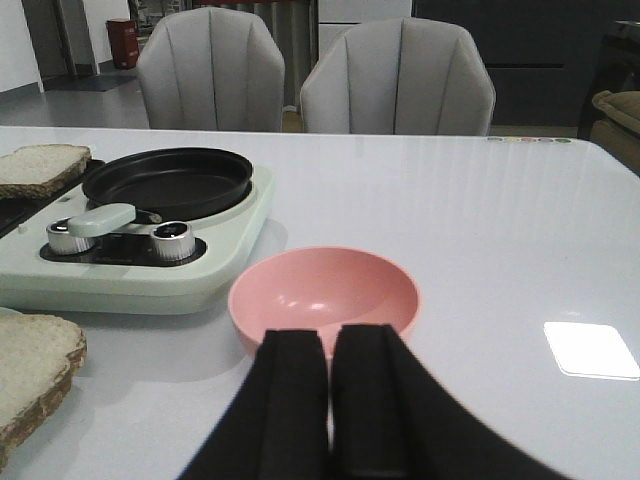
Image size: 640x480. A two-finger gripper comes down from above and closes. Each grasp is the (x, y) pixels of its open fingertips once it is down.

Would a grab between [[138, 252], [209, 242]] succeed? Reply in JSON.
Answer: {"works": true}

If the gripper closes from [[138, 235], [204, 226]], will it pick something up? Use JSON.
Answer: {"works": false, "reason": "misses"}

